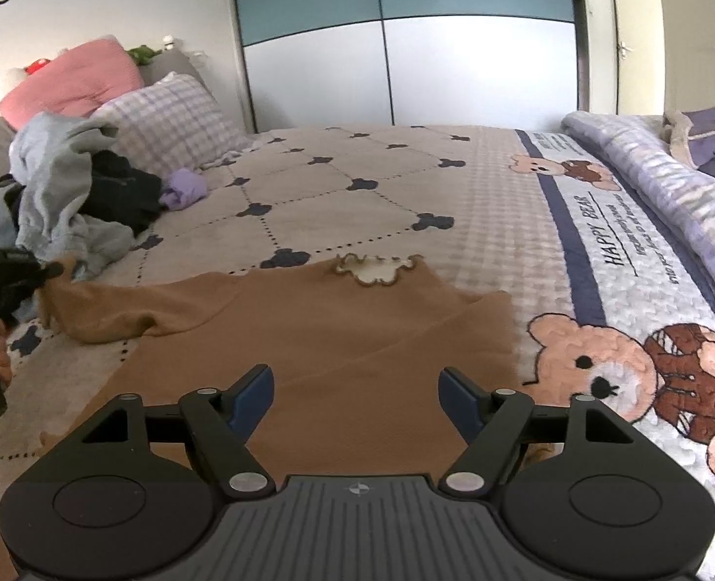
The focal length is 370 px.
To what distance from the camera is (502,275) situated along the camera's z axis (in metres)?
0.369

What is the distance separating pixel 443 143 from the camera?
879mm

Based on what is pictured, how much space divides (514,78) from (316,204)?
1284mm

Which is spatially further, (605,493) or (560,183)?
(560,183)

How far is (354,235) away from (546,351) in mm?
304

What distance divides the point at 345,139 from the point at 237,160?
0.323 metres

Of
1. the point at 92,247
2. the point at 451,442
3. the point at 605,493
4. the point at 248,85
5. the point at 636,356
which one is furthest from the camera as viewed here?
the point at 248,85

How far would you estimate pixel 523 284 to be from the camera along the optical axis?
351 millimetres

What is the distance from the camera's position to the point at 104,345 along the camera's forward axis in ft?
1.111

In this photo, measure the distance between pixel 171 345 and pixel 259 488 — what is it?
30.3 centimetres

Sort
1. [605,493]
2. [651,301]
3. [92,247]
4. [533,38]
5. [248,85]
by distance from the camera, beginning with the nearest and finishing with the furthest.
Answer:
1. [605,493]
2. [651,301]
3. [92,247]
4. [533,38]
5. [248,85]

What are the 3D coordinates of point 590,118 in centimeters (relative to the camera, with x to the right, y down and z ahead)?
(65.0, -48.2, 79.4)

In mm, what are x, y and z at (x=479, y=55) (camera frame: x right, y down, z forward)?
(529, -1023, 1294)

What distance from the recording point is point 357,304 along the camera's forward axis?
343mm

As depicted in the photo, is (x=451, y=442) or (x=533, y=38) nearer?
(x=451, y=442)

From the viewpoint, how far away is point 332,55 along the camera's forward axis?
1.503 m

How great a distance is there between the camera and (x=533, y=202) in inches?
20.71

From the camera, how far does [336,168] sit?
774 mm

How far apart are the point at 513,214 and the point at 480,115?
1.215 meters

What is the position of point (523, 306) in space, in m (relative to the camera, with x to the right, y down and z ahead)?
(0.157, 0.015, 0.322)

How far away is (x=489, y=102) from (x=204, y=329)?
1565mm

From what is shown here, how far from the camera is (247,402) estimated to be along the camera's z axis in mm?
103

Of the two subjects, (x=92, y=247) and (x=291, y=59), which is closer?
(x=92, y=247)
